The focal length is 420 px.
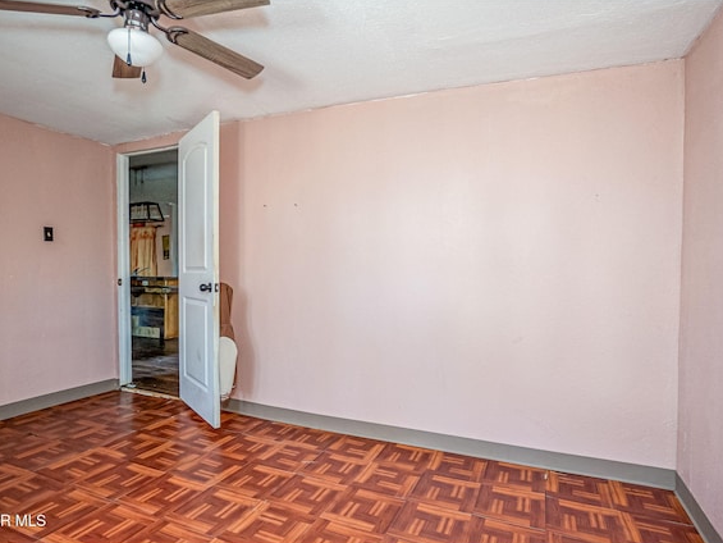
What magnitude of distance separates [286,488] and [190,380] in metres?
1.39

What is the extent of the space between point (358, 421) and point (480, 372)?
0.88 meters

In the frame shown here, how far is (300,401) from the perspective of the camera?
296 cm

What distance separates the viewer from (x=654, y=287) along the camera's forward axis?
2.11m

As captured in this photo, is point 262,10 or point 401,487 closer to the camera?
point 262,10

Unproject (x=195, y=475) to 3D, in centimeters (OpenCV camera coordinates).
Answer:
(-88, 108, 222)

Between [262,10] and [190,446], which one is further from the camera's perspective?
[190,446]

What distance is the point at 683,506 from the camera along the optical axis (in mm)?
1923

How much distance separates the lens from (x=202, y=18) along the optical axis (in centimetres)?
179

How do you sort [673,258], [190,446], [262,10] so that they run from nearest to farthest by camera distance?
[262,10]
[673,258]
[190,446]

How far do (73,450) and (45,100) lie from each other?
2229 millimetres

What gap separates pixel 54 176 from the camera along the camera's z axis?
3.39 meters

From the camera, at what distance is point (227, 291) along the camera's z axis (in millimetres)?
3110

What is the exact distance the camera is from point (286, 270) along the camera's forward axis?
3.00 m

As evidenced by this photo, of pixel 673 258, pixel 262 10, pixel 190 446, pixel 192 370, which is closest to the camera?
pixel 262 10

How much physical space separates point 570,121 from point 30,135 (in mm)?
3796

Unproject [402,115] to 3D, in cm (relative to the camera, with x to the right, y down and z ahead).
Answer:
(26, -98, 263)

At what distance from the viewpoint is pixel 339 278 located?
9.26 feet

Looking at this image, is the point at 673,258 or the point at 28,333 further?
the point at 28,333

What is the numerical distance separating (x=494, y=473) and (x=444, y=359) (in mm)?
660

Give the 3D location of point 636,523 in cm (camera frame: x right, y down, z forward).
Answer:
(120, 109, 181)

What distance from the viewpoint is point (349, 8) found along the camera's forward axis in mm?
1717

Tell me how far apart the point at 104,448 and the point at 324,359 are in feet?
4.69
